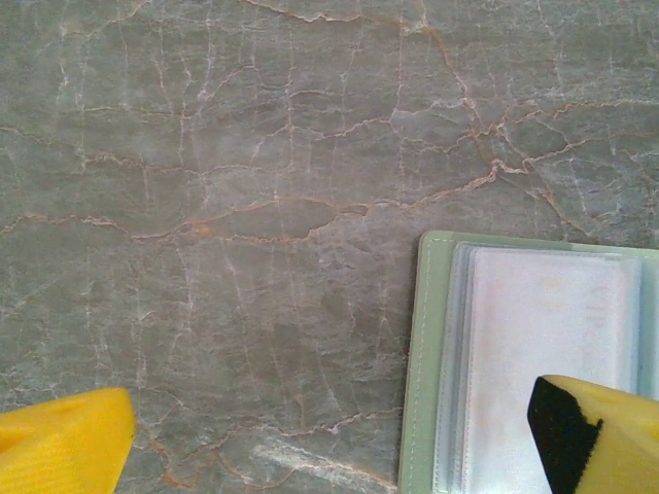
Q: How much distance separates the camera from the pale card at [535, 319] in centimetres?
A: 14.6
Q: Estimate the camera's range to pixel [236, 224]. (in centimetres)
A: 16.6
Q: How far is pixel [619, 275] from me, looking through this camera in centimetres?
A: 14.7
Q: How far from the camera would you say pixel [377, 475] is in centimetres?
A: 15.6
Q: Pixel [175, 65] or pixel [483, 363], which one's closer?
A: pixel [483, 363]
Q: How far is pixel [521, 228] from me, looking through this camera in centimetres?
A: 15.8
Q: Depth estimate for pixel [184, 21], please. (in centimetres)
A: 17.2
Q: Next, the distance between the pale card at [535, 319] and pixel [184, 21]. (in centimetres)
A: 18.6
